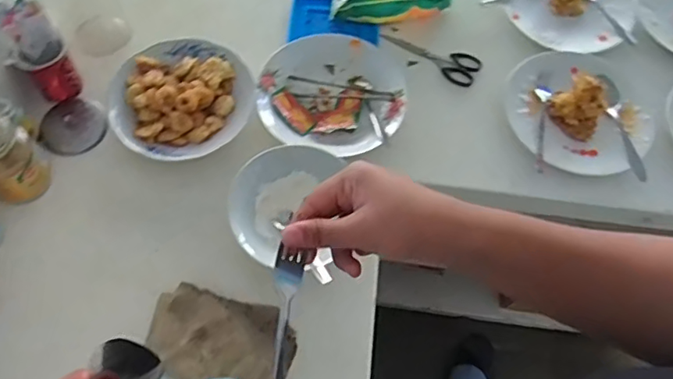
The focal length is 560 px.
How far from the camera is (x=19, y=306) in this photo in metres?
0.647

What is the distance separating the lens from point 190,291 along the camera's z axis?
655mm

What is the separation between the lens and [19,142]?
65.4cm

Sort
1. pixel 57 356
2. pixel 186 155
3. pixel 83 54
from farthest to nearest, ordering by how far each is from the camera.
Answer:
pixel 83 54 > pixel 186 155 > pixel 57 356

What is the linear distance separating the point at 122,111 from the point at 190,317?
0.301 meters

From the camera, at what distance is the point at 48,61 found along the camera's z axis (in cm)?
73.5

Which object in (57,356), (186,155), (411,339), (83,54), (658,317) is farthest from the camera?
(411,339)

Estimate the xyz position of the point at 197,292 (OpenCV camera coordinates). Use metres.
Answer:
(-0.166, 0.122, 0.656)

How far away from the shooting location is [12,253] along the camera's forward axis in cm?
67.9

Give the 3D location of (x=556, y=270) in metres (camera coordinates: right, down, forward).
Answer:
(0.145, 0.053, 0.379)

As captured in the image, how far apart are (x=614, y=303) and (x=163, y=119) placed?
571 mm

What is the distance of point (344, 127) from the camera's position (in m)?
0.761

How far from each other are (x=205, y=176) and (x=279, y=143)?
106mm

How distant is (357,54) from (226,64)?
0.192m

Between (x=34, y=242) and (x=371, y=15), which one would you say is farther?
(x=371, y=15)

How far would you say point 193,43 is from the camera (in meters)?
0.802

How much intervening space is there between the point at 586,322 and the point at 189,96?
0.555m

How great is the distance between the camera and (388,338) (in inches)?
53.12

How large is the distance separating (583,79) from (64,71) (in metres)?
0.711

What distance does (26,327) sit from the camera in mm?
639

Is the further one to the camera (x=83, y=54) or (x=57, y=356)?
(x=83, y=54)

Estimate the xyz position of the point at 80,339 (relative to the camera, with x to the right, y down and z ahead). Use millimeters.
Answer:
(-302, 176, 644)

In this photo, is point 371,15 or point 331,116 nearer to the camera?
point 331,116
